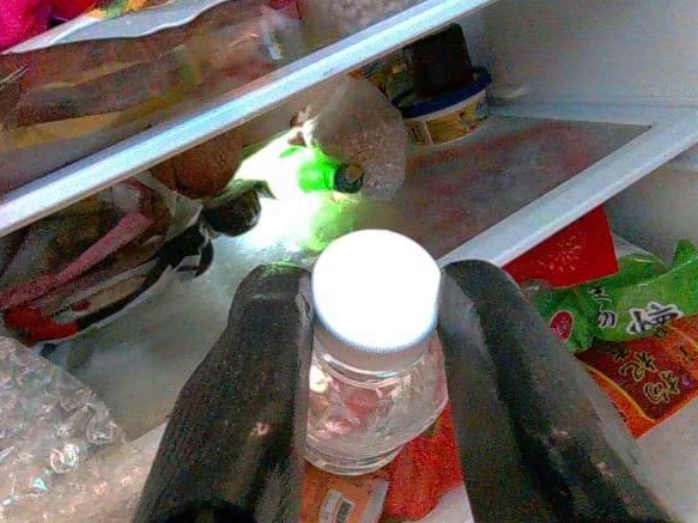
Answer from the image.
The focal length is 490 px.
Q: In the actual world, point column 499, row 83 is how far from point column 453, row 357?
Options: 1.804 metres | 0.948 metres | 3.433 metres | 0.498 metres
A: 0.498 metres
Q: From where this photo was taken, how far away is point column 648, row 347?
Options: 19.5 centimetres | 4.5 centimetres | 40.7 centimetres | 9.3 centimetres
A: 40.7 centimetres
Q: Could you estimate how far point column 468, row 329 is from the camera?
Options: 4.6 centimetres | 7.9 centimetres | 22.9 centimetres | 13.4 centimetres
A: 7.9 centimetres
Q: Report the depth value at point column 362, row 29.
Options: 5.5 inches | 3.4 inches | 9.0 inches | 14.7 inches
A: 9.0 inches
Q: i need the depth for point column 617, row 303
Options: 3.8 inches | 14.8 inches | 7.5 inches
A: 14.8 inches
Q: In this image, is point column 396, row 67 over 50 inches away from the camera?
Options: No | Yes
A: No
